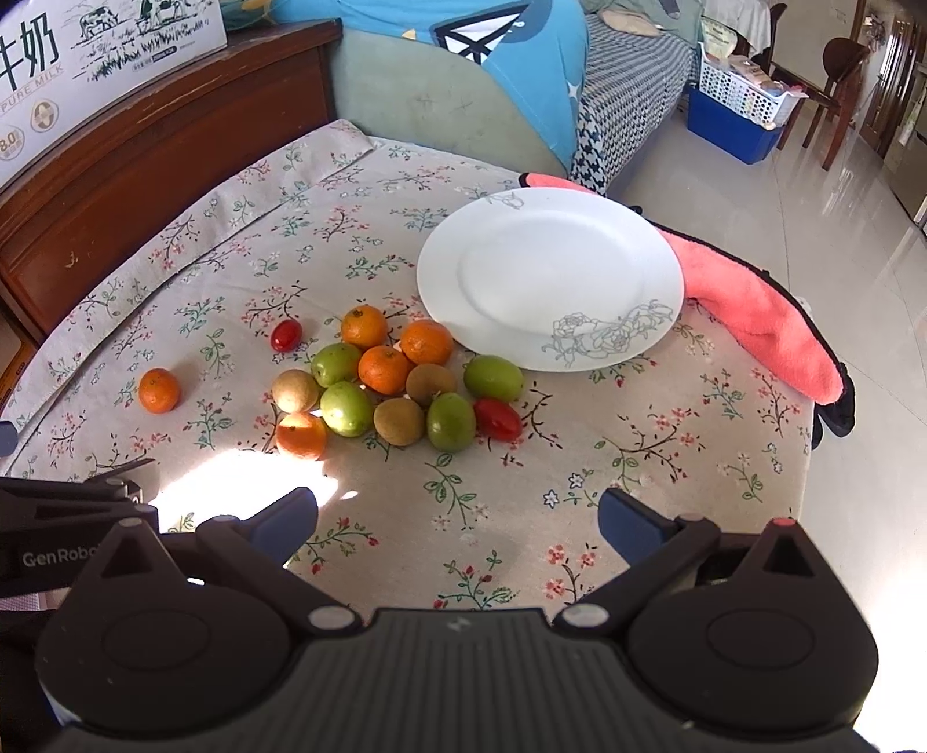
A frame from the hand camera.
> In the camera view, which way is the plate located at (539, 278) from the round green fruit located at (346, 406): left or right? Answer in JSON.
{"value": "right"}
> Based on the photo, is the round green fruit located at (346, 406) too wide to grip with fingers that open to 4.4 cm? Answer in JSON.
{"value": false}
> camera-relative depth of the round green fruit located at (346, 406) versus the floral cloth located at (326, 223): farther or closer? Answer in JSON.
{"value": "closer"}
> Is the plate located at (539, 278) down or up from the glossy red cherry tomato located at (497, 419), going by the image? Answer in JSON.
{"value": "up"}
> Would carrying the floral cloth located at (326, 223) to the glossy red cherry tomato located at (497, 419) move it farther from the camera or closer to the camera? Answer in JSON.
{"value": "closer"}
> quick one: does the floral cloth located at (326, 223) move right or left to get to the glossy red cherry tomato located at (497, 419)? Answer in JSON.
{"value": "right"}
